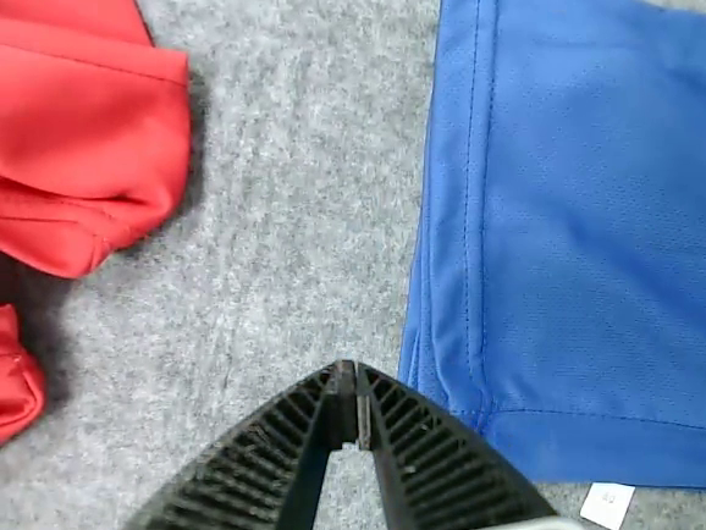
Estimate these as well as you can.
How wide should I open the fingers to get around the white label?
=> The white label: about 1.4 centimeters.
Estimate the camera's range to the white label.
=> It's roughly 19.3 centimeters from the lens.
